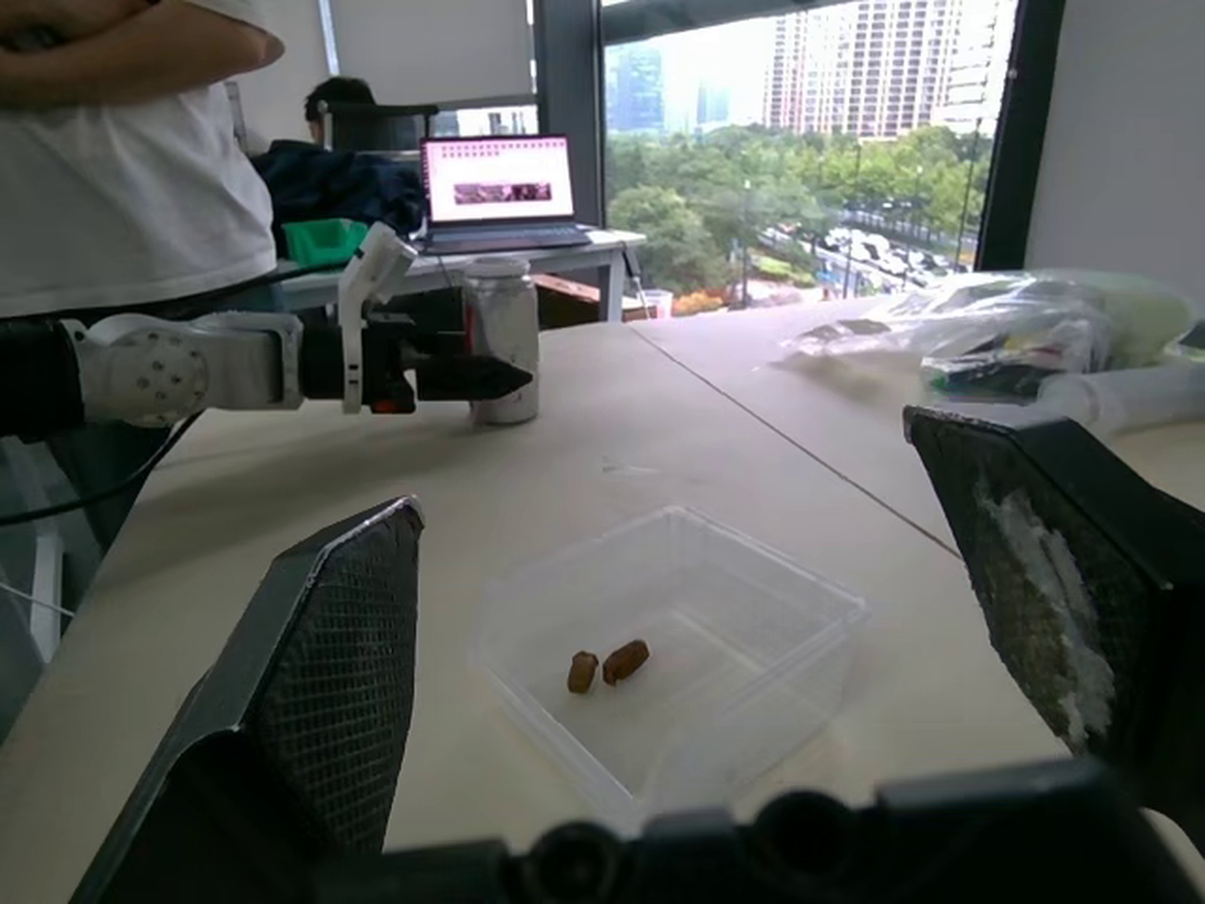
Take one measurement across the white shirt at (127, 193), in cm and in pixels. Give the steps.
Physical size ≈ 21.8 cm
Endpoints: (118, 106), (140, 302)
Apparent size = √((140 - 118)² + (302 - 106)²) = 197 px
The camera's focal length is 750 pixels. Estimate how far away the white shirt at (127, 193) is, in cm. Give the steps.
Depth = focal length · physical size / apparent size = 750 · 21.8 / 197 = 83.0 cm
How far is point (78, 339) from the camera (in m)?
0.396
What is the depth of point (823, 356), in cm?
65.5
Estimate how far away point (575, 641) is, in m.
0.312
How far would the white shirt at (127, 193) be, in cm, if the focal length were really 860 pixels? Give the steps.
Depth = focal length · physical size / apparent size = 860 · 21.8 / 197 = 95.2 cm
